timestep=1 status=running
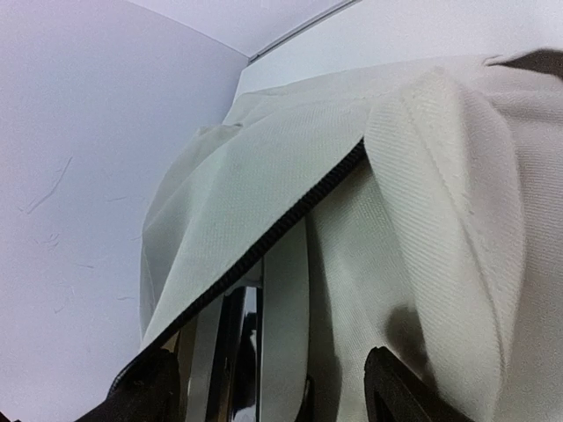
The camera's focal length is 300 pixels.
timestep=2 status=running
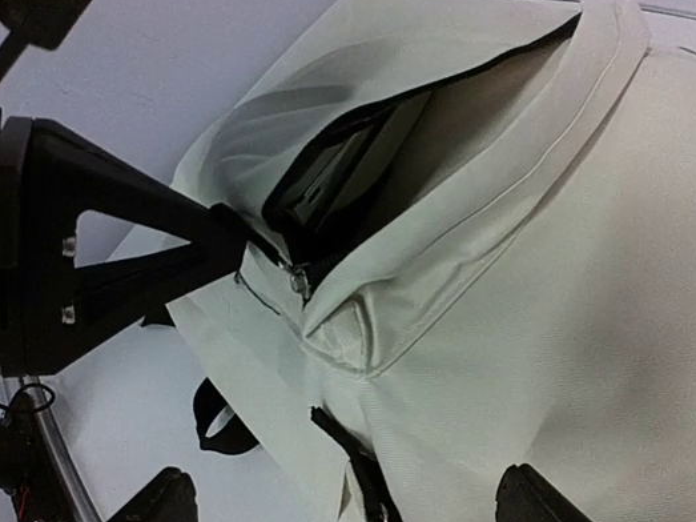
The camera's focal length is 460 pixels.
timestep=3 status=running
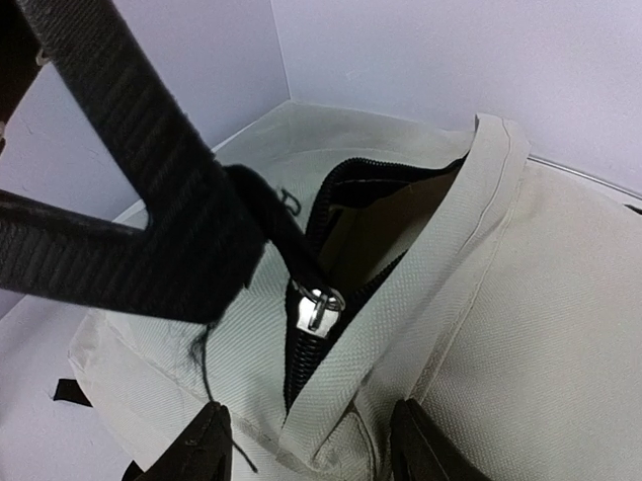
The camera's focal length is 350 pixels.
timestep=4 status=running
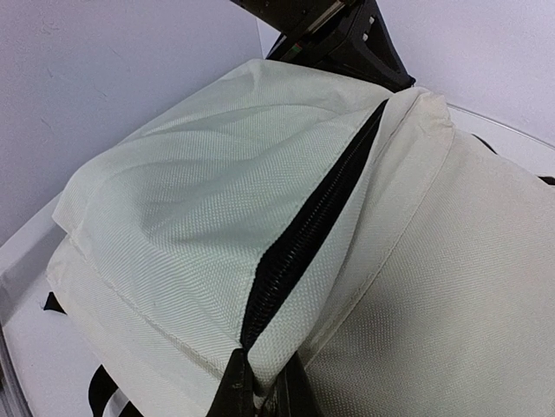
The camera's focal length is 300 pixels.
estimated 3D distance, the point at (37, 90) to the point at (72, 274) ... 385mm
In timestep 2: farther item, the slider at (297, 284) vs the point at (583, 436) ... the slider at (297, 284)
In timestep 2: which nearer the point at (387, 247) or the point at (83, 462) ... the point at (387, 247)
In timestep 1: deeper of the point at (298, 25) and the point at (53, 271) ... the point at (298, 25)
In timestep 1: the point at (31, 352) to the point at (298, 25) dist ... 734mm
